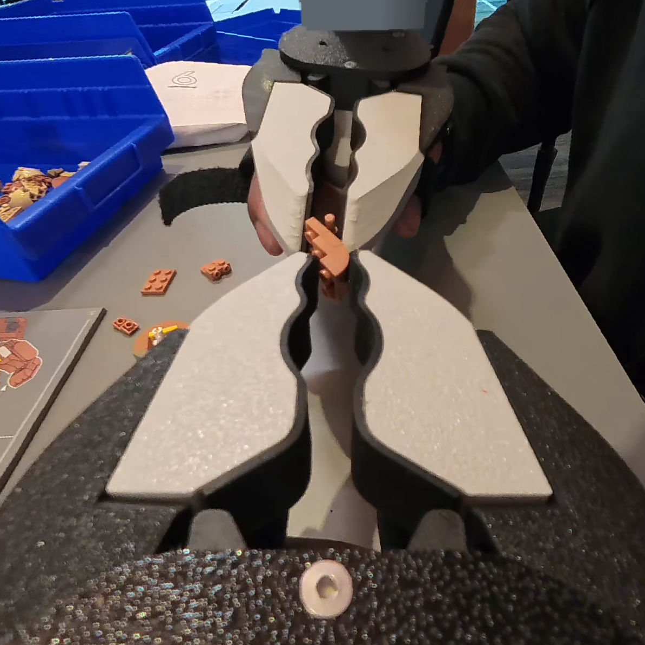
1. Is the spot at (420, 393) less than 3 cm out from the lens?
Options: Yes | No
No
